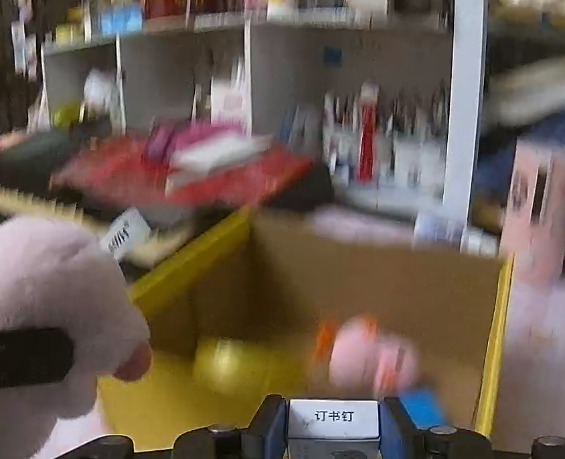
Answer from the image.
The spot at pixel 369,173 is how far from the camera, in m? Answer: about 0.725m
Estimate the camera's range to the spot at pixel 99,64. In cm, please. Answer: about 133.6cm
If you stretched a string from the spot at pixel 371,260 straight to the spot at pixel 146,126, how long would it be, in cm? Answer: about 91.1cm
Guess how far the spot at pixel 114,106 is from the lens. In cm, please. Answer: about 120.4cm
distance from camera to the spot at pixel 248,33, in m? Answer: about 0.847m
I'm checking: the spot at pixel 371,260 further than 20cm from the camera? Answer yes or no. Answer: yes
